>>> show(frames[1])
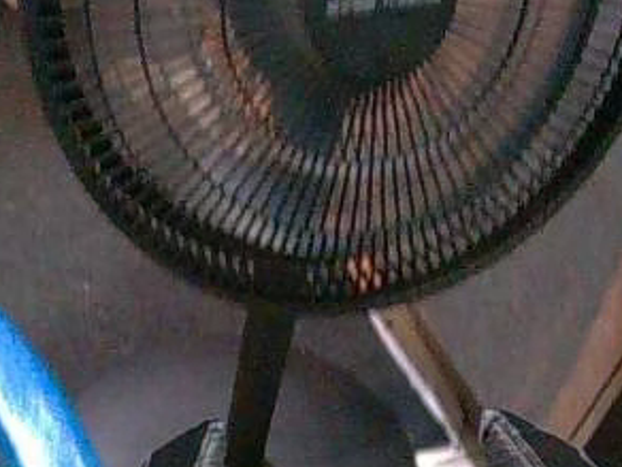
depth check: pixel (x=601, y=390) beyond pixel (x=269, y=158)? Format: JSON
{"result": true}
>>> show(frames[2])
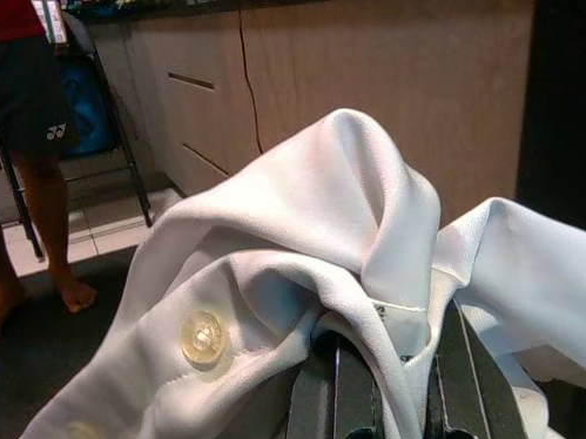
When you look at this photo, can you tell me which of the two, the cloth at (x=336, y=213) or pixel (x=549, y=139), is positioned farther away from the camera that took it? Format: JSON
{"result": "pixel (x=549, y=139)"}
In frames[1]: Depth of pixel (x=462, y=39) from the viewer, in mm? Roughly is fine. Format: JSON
{"result_mm": 471}
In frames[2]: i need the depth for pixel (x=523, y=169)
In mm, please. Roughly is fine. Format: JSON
{"result_mm": 449}
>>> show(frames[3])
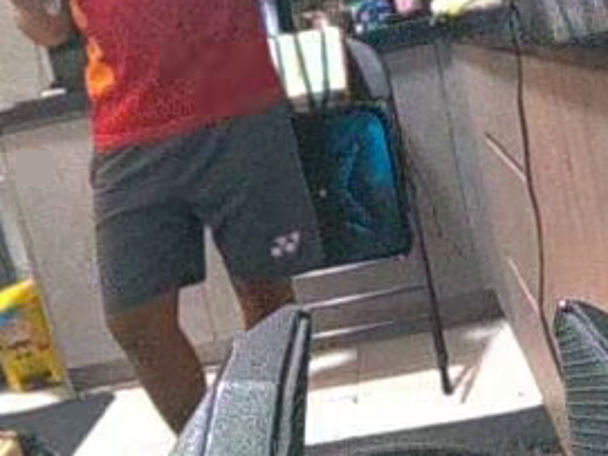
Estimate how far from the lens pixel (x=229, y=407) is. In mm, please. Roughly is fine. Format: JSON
{"result_mm": 88}
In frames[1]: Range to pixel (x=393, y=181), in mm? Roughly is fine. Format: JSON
{"result_mm": 501}
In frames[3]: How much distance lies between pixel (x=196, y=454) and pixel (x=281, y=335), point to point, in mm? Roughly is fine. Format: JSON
{"result_mm": 22}
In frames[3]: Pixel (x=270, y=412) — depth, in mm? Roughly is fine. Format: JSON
{"result_mm": 87}
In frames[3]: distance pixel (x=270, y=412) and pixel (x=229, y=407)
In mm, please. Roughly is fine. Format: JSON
{"result_mm": 4}
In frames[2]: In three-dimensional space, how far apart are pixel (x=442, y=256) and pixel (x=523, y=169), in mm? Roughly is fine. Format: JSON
{"result_mm": 405}
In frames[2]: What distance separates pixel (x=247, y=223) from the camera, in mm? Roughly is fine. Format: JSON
{"result_mm": 94}
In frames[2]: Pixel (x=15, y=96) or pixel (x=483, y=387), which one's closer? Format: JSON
{"result": "pixel (x=483, y=387)"}
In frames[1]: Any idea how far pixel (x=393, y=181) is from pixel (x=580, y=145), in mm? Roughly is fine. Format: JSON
{"result_mm": 110}
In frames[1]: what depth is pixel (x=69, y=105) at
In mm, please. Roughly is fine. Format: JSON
{"result_mm": 434}
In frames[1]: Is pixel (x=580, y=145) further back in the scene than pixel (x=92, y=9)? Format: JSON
{"result": true}
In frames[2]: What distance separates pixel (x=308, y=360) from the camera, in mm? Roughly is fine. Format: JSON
{"result_mm": 77}
